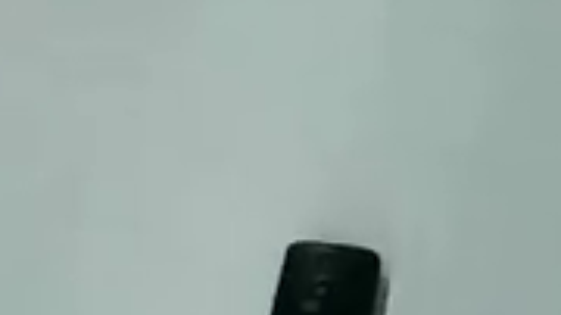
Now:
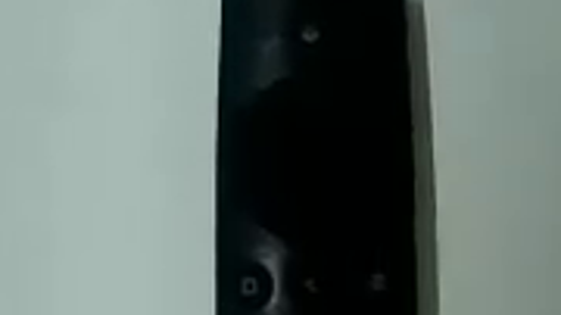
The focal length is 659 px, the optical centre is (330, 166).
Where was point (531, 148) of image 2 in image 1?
out of view
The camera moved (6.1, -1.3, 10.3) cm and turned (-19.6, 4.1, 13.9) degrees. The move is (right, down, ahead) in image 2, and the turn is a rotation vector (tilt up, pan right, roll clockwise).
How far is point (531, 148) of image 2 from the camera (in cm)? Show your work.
Same point in image 1: out of view, so can't triangulate
Depth by eye ≈ 13.3 cm
